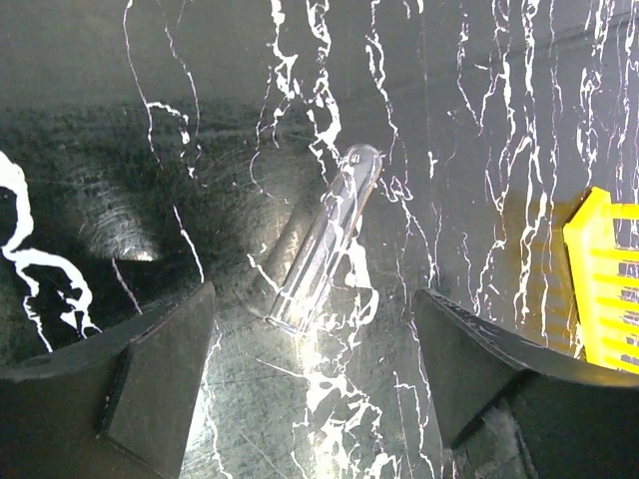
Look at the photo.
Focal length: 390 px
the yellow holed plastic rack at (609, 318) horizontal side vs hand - Right.
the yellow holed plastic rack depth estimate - 411 mm.
